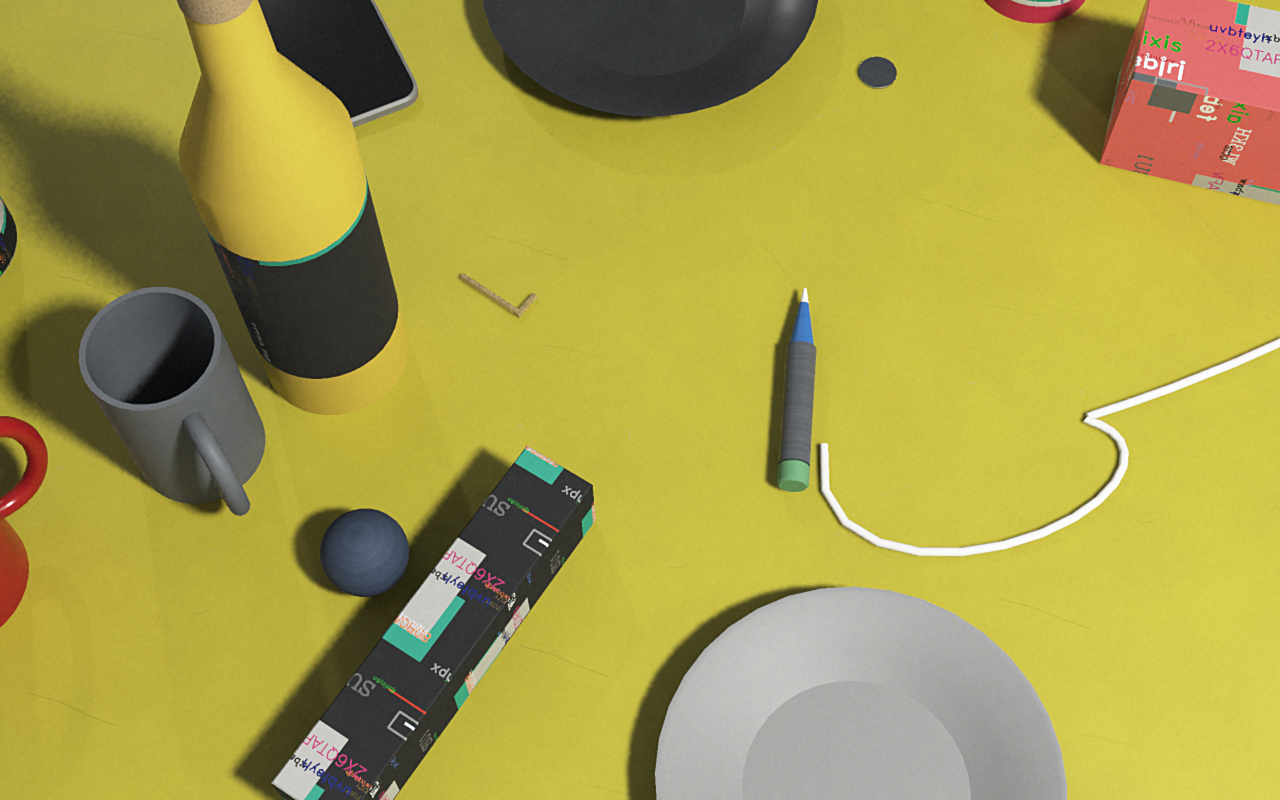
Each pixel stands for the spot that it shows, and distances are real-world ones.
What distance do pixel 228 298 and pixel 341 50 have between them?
0.550 ft

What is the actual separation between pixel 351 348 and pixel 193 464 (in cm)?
9.4

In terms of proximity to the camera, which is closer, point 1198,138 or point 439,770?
point 439,770

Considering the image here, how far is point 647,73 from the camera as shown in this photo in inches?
39.78

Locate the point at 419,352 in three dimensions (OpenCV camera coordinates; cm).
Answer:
(-11.6, -2.5, 93.3)

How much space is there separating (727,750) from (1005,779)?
128mm

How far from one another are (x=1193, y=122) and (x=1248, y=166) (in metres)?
0.045

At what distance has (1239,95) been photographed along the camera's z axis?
90.9 centimetres

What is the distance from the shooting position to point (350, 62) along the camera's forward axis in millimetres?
1011

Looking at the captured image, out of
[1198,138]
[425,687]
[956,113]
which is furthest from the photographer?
[956,113]

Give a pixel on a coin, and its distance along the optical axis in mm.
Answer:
(877, 72), 1011 mm

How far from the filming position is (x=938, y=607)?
83.9 cm

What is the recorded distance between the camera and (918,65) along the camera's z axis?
40.00 inches

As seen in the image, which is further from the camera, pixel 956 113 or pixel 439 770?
pixel 956 113

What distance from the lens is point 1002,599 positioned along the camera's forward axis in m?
0.865

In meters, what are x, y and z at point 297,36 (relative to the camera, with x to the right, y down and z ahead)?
(-0.198, -0.210, 1.020)

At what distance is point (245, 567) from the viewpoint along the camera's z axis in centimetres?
87.8

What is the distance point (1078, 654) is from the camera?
0.852 metres

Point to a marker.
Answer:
(797, 404)
